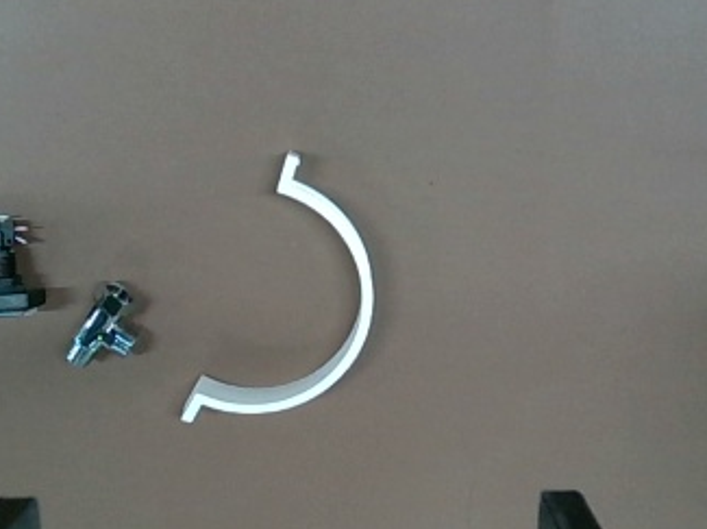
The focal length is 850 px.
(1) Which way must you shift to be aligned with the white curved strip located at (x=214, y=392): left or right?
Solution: Left
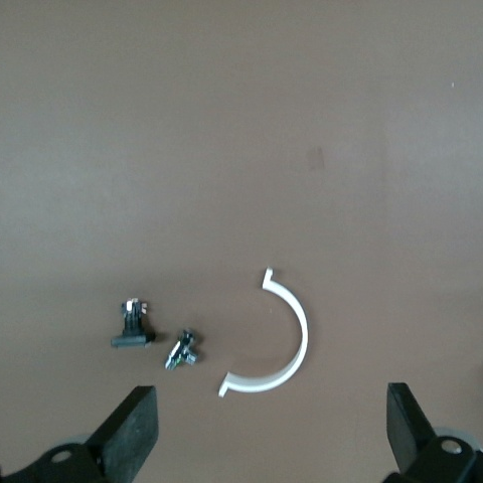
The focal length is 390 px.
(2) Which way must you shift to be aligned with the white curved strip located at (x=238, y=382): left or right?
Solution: Left
